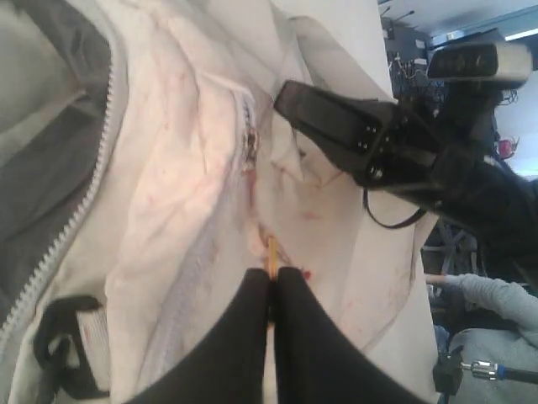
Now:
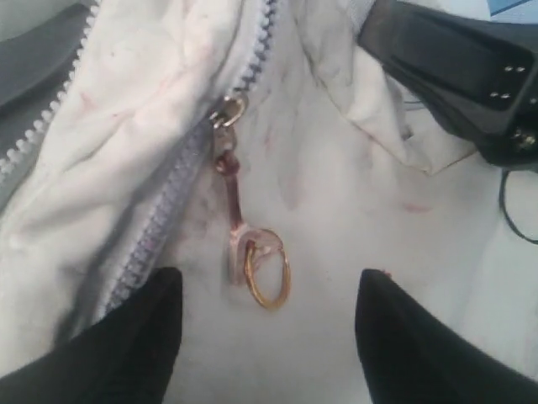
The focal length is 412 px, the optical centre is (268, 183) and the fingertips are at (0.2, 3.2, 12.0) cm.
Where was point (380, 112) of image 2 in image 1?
[289, 152]
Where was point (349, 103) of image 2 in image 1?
[270, 149]
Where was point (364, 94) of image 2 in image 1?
[279, 142]
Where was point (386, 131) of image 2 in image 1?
[292, 163]
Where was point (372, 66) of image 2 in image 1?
[283, 122]
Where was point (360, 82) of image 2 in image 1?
[276, 133]
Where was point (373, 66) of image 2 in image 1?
[284, 122]
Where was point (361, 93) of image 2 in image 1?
[277, 141]
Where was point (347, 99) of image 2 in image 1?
[269, 147]
